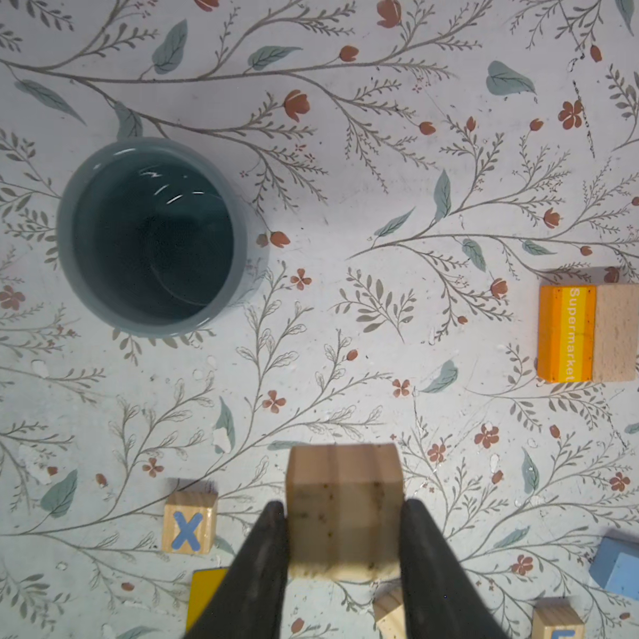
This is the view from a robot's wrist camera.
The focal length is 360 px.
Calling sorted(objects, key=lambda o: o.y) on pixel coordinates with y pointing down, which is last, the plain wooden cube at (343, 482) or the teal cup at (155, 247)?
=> the plain wooden cube
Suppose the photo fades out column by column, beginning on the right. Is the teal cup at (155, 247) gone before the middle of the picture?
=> no
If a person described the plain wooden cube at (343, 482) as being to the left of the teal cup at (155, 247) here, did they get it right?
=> no
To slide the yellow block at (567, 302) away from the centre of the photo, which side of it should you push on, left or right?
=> left
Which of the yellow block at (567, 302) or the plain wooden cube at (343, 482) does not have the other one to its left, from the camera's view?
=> the plain wooden cube
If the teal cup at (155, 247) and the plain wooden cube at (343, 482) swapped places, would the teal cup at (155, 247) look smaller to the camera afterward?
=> no
